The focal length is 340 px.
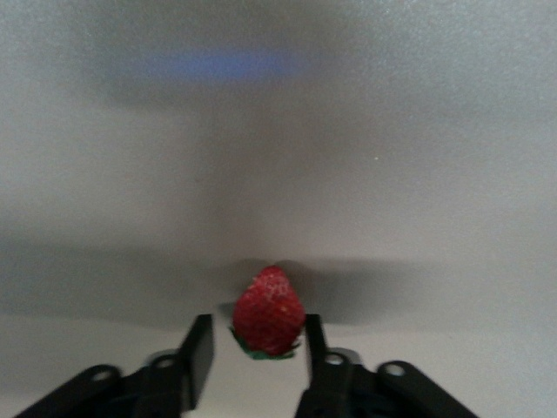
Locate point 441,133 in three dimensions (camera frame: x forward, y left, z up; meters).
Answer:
(0.123, -0.059, 0.028)

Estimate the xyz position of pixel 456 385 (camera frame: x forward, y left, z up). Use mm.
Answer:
(189, -100, -99)

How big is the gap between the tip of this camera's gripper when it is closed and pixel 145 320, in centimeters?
5.9

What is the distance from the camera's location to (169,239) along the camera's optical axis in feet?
0.487

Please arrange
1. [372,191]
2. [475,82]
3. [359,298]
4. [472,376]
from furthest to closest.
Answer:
[472,376] > [359,298] > [372,191] > [475,82]

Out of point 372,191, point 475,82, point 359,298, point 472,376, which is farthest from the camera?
point 472,376

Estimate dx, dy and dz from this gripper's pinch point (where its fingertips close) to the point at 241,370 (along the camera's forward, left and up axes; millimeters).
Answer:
(25, 11, -31)

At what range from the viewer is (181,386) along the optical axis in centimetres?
10.5

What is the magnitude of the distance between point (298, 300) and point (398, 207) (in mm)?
65

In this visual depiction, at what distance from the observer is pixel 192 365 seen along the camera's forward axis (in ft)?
0.409

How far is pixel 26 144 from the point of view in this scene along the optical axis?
12.9 cm

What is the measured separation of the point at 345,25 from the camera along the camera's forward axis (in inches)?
4.24

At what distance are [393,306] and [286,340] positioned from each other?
0.058 meters

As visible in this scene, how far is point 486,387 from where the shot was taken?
0.622 ft

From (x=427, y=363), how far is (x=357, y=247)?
0.290 ft

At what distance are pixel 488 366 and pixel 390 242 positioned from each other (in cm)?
10.2

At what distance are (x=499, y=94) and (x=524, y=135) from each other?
2.0 cm

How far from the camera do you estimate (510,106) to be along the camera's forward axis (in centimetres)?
11.8

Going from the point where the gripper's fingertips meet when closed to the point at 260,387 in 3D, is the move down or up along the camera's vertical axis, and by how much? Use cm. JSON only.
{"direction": "down", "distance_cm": 4.3}

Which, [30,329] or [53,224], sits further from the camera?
[30,329]

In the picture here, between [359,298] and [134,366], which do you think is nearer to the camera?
[359,298]

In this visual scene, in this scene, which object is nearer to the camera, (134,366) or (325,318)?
(325,318)

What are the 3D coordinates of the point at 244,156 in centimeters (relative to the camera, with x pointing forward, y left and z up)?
(13.0, 1.4, 2.1)

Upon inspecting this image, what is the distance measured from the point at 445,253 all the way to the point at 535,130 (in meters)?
0.059

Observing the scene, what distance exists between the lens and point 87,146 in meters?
0.129

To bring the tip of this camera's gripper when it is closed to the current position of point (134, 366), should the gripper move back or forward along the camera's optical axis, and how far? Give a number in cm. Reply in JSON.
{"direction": "forward", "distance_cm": 2.8}

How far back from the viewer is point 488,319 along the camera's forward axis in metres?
0.165
